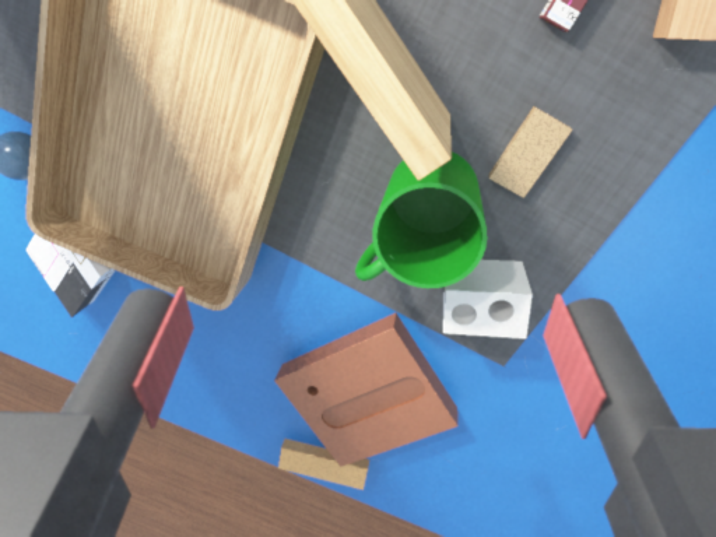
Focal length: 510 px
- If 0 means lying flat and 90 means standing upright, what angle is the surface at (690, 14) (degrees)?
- 0°
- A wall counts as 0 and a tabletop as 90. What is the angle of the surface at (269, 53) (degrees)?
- 90°
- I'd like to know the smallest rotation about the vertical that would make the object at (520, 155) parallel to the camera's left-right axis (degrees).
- 63°
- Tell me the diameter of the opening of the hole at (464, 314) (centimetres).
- 2.0 cm
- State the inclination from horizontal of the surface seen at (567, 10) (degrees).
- 0°
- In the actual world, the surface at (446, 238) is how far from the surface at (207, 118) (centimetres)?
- 22.2 cm
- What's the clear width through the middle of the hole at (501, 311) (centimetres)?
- 2.0 cm
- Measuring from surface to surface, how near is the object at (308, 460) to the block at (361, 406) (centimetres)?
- 0.7 cm
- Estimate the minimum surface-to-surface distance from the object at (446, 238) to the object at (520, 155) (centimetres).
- 0.9 cm
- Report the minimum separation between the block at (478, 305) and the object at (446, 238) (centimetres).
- 2.3 cm
